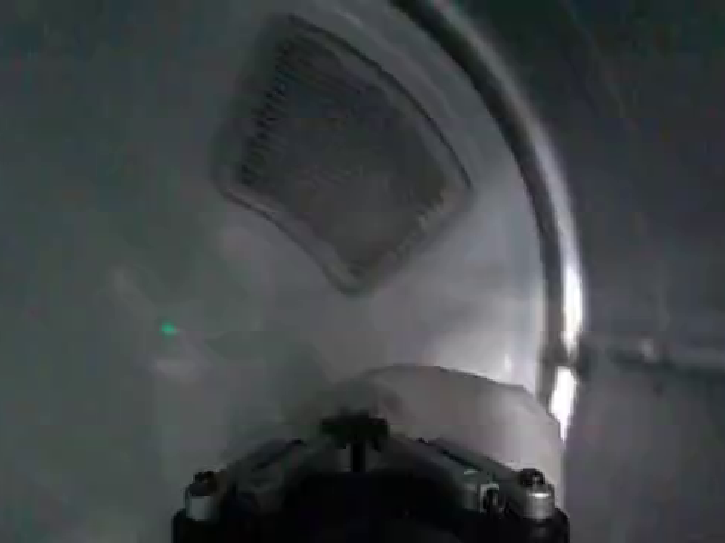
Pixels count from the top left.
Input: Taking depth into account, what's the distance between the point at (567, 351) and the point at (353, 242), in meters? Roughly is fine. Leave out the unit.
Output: 0.23
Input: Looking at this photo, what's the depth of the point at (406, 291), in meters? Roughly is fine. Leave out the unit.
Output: 0.46
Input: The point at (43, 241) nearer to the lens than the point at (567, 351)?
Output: yes
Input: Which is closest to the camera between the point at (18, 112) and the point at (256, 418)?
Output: point at (18, 112)
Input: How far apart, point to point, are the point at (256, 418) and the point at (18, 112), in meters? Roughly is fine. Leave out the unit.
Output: 0.30
